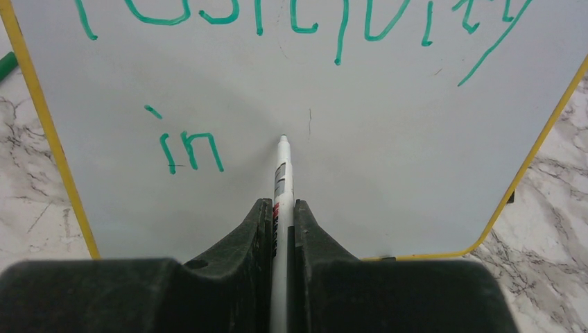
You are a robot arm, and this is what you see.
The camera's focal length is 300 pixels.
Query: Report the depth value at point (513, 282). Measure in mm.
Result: The camera is 333 mm from point (513, 282).
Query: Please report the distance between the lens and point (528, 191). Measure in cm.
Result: Depth: 38 cm.
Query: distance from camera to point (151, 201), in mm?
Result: Close to 209 mm.
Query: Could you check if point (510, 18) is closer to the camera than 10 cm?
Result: No.
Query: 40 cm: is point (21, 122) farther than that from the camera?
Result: No.
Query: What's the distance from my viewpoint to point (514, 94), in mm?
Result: 209 mm or so.
